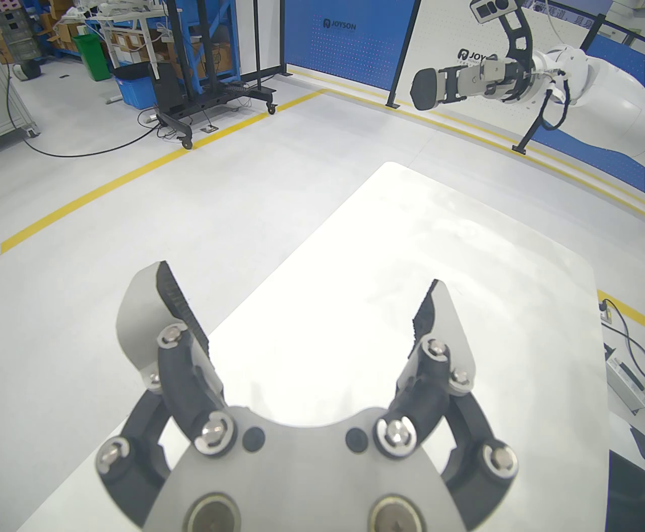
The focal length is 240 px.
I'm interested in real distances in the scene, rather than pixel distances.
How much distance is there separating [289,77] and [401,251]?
11.936ft

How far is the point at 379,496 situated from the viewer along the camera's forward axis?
48mm

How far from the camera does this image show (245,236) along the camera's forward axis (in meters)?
1.31

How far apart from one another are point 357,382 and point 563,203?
8.604ft

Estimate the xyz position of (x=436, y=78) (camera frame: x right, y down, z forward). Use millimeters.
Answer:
(199, -297, 356)

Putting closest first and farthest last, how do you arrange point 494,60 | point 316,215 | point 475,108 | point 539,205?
point 494,60, point 316,215, point 539,205, point 475,108

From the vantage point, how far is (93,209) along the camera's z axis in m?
1.34

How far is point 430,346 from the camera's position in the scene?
0.09m

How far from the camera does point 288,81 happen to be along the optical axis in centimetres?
298.4

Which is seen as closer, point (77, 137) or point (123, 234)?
point (123, 234)

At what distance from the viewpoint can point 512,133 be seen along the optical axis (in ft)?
7.54

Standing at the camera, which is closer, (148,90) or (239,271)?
(239,271)

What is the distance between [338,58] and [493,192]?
2340 millimetres

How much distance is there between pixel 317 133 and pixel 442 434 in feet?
7.68

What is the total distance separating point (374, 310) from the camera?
401mm

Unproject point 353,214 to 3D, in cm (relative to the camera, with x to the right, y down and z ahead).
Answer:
(10.1, -12.5, 54.1)

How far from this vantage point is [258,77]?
2.64 metres

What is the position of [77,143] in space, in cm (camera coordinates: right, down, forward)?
(-183.8, -100.6, 177.4)

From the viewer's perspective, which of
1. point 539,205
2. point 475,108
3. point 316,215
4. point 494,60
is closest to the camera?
point 494,60

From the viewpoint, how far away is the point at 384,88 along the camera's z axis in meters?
2.66

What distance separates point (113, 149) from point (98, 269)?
122.2 centimetres

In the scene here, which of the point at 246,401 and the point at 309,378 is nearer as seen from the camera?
the point at 246,401

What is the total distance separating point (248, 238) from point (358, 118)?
1.97 metres
